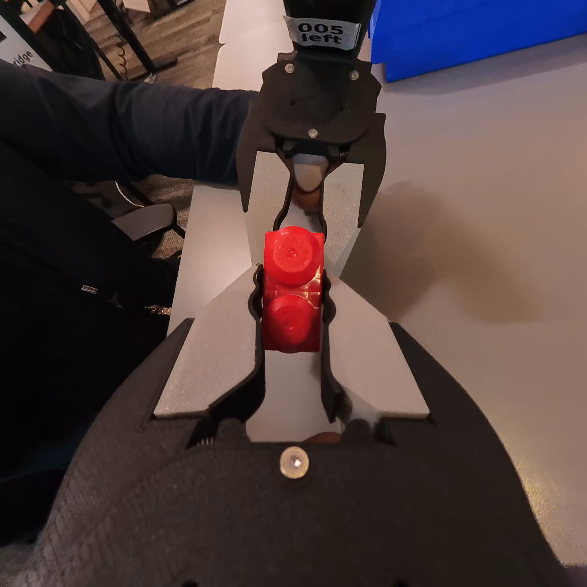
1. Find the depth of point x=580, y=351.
16.5 cm.
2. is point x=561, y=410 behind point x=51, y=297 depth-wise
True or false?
False.
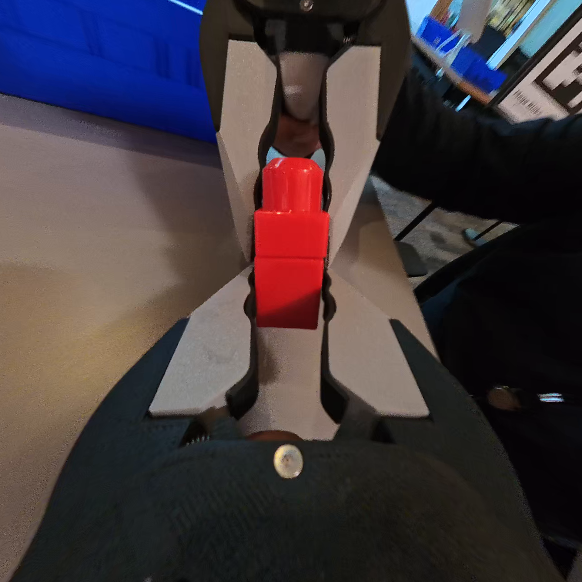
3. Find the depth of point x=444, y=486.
4.7 cm.
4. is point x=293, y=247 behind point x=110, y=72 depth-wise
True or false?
False.
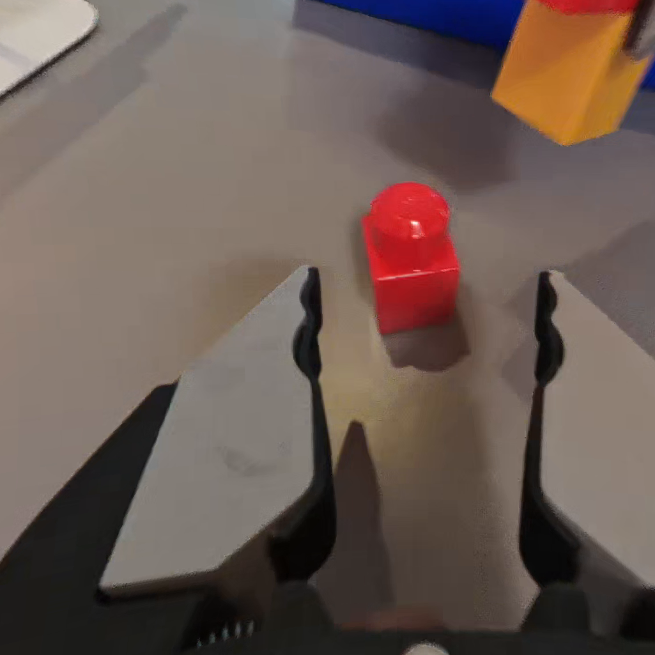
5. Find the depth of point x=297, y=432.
8.5 cm.
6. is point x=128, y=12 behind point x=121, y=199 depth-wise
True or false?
True.
